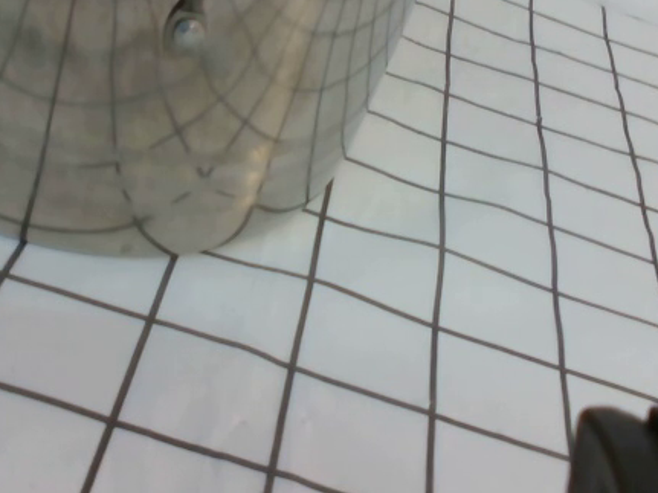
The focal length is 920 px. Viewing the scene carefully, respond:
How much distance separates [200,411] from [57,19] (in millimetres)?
119

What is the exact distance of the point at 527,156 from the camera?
430 mm

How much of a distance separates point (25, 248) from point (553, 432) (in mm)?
184

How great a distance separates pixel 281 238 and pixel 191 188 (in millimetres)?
55

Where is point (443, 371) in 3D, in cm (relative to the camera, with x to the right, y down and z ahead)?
(3.9, 4.3, 31.9)

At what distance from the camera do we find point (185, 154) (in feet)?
0.910

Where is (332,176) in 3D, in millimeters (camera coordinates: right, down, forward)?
(1, -28, 362)

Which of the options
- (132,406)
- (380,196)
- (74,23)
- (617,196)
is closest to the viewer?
(74,23)

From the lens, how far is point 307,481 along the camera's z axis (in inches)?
10.64

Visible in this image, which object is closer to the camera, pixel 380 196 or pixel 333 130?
pixel 333 130

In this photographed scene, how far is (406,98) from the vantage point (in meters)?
0.429

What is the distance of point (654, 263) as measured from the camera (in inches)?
15.93

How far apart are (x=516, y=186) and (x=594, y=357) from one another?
91mm

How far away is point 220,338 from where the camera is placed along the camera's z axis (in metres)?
0.295

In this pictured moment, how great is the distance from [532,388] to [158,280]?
0.441 feet

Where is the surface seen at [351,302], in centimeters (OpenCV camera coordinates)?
(0.8, 2.0, 32.7)

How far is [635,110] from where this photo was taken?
1.617 ft

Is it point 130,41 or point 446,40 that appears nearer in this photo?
point 130,41

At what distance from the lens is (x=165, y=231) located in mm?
301

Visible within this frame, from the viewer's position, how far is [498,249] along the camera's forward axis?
1.233 feet

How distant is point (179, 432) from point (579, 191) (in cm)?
23.4

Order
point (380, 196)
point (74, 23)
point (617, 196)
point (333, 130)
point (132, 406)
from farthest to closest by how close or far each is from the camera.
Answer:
point (617, 196) → point (380, 196) → point (333, 130) → point (132, 406) → point (74, 23)

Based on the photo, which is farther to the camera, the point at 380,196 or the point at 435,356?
the point at 380,196
